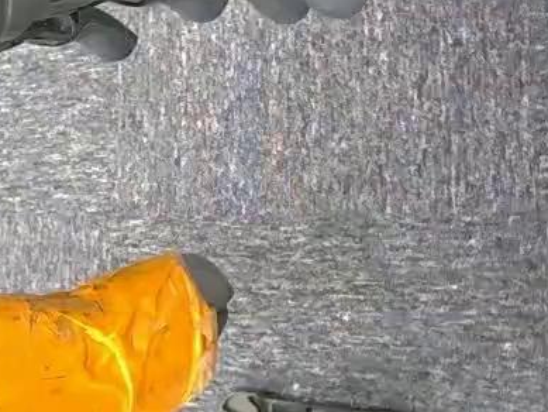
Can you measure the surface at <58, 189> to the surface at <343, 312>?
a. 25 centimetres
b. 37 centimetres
b
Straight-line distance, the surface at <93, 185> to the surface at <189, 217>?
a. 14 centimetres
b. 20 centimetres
a
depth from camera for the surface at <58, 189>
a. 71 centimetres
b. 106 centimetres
a
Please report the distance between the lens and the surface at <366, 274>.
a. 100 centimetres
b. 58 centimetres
b
